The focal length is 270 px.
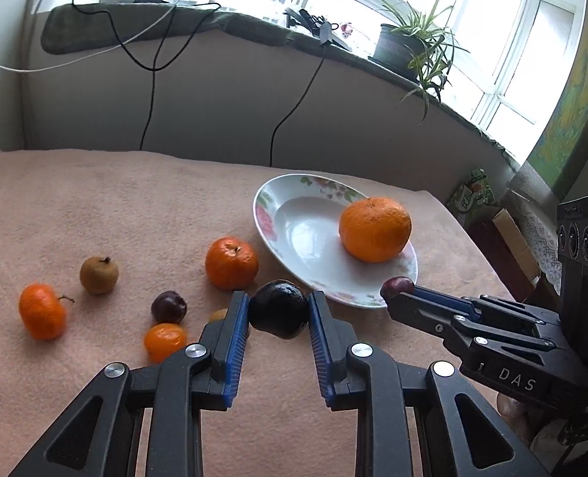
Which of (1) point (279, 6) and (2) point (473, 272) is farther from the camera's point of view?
(1) point (279, 6)

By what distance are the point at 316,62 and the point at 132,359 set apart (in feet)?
1.606

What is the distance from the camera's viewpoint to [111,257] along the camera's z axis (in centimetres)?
18.3

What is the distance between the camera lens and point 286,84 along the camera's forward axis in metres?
0.414

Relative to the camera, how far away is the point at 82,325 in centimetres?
13.6

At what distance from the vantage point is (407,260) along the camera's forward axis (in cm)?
27.4

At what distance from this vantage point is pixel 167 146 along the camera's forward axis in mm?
422

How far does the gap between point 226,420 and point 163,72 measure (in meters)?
0.449

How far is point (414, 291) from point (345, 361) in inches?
4.59

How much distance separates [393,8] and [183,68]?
1.696ft

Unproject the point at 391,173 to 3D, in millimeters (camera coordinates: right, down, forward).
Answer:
(253, -166, 661)

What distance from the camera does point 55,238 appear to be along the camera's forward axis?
0.548 feet

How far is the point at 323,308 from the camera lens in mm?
108

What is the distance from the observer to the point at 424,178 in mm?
726

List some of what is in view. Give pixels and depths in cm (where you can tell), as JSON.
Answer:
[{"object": "flowered plate", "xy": [297, 226], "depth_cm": 28.4}, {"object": "kumquat", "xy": [165, 340], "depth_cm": 14.0}, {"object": "pink cloth", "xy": [62, 209], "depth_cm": 18.8}, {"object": "brown longan", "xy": [99, 274], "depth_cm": 15.0}, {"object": "small tangerine", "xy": [41, 311]}]

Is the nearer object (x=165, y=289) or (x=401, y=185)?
(x=165, y=289)

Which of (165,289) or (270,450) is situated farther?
(165,289)

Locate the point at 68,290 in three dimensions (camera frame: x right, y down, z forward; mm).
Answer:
(-165, 40, 148)
